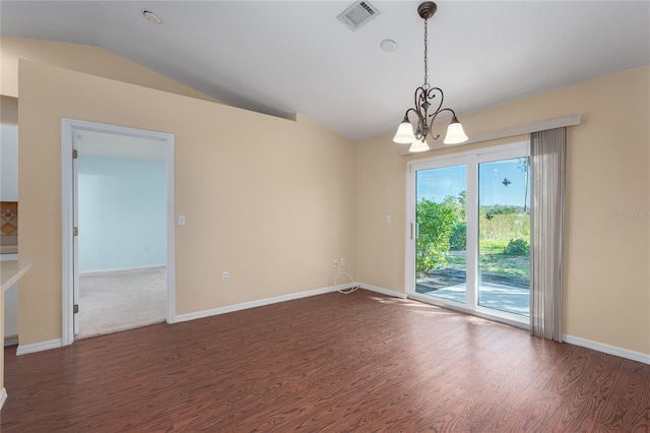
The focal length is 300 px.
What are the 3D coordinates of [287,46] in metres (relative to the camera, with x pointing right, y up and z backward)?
(-0.39, 1.77, -3.12)

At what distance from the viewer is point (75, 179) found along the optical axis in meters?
3.15

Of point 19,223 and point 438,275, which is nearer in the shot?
point 19,223

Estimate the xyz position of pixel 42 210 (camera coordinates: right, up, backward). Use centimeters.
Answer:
(-276, 5, -293)

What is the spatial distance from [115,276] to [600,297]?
25.5 feet

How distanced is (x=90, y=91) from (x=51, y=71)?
0.33m

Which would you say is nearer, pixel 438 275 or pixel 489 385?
pixel 489 385

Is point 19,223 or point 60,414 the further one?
point 19,223

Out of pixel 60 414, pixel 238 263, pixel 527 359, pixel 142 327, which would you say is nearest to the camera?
pixel 60 414

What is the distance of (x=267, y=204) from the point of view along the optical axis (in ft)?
14.6

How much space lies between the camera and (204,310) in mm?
3867

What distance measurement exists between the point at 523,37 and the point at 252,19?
7.84 feet

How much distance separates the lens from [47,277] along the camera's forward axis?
296 centimetres

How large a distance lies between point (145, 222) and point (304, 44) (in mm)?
6106

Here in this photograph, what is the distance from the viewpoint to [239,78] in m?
3.89

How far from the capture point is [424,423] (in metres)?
1.89

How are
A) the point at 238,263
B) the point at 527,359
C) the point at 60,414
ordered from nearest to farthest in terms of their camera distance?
the point at 60,414 < the point at 527,359 < the point at 238,263

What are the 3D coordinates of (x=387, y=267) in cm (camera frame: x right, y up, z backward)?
(104, -86, -502)

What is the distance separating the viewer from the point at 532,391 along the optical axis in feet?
7.32

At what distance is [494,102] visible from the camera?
141 inches

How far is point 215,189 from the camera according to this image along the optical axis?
3.96m

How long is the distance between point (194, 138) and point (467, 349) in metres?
3.91

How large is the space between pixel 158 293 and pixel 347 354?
11.9 ft
